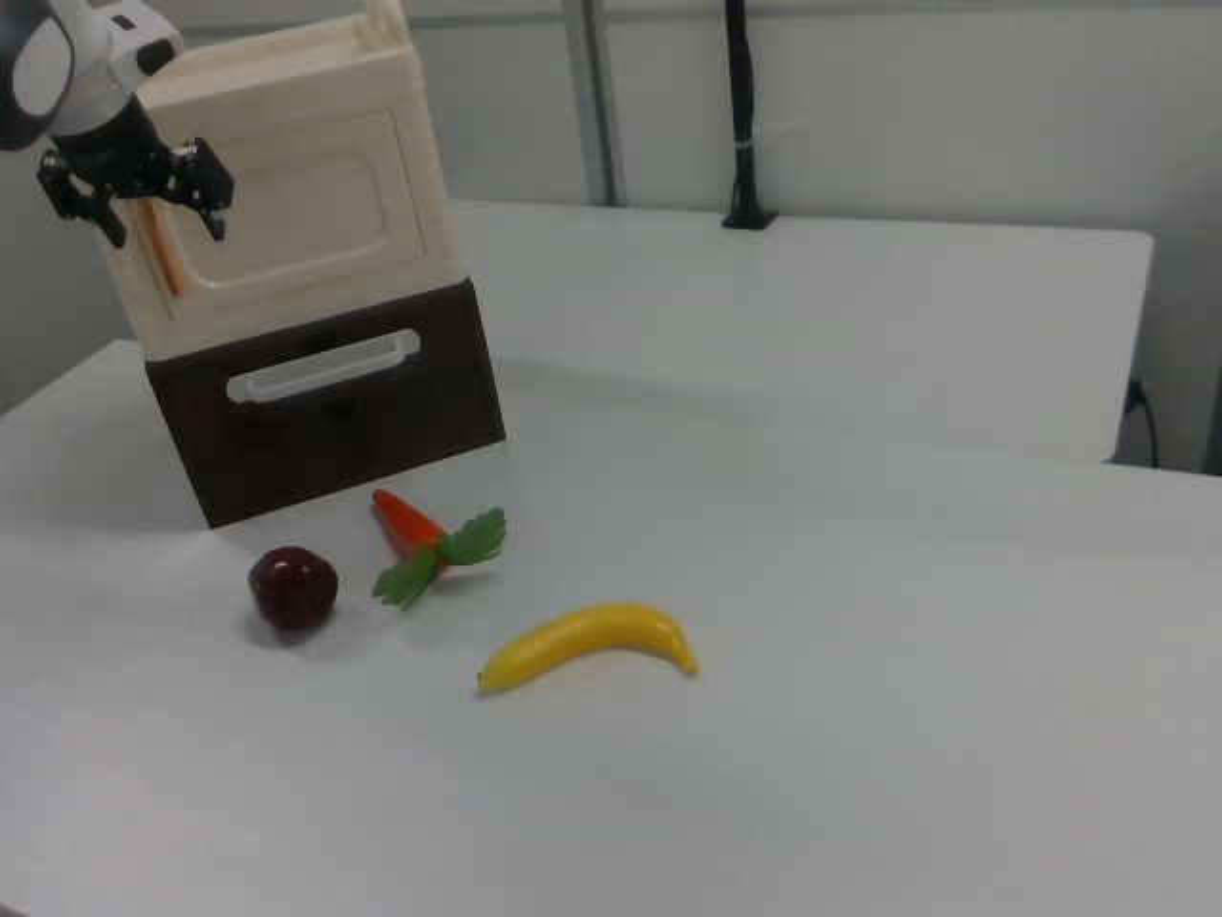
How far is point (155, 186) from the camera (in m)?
0.976
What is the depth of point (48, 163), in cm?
97.2
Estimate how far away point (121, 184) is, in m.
0.981
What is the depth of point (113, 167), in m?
0.930
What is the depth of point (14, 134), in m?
0.772
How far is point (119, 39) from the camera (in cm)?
88.2
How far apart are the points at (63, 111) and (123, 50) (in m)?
0.064
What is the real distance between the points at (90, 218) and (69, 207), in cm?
1.9
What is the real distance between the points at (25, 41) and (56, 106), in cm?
4.7
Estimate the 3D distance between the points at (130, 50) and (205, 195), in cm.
15.3
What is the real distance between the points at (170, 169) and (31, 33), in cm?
21.3
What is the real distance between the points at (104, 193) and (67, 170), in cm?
3.3
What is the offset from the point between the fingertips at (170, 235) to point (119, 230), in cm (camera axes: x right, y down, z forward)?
-4.5, -0.4, -0.6
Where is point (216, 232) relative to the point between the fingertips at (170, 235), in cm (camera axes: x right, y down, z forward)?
4.8, 0.0, -1.8
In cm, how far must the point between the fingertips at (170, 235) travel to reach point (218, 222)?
5.7
